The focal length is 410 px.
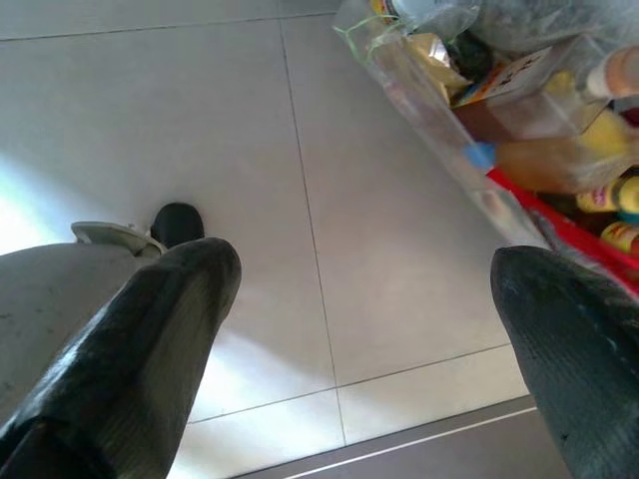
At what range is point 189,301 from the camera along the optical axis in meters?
0.072

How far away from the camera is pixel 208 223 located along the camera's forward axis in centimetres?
65.1

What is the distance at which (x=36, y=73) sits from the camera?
57.0cm

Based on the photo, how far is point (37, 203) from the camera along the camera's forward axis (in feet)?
1.951

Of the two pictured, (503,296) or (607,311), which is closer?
(607,311)

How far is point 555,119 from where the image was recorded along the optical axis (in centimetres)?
31.7

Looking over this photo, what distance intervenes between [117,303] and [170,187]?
60.1 cm

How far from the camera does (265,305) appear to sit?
27.29 inches

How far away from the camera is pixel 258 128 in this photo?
0.642m

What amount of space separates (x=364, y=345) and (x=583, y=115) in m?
0.540

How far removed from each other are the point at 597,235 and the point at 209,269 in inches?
15.45

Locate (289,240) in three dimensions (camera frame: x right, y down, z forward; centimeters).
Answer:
(-5.1, 1.1, 68.1)

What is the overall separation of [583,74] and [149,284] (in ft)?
1.114

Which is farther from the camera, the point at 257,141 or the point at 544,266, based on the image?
the point at 257,141

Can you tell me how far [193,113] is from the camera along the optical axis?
0.618 metres

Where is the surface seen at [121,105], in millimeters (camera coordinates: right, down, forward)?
(-294, -191, 596)

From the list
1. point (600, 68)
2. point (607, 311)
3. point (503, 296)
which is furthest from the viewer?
point (600, 68)

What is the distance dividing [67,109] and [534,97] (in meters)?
0.603

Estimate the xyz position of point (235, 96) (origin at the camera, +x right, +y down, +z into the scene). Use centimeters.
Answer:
(-13.1, -21.5, 62.6)

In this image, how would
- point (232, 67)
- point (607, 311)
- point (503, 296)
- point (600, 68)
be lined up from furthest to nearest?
1. point (232, 67)
2. point (600, 68)
3. point (503, 296)
4. point (607, 311)

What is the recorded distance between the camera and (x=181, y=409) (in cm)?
7.2

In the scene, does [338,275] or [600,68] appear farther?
[338,275]
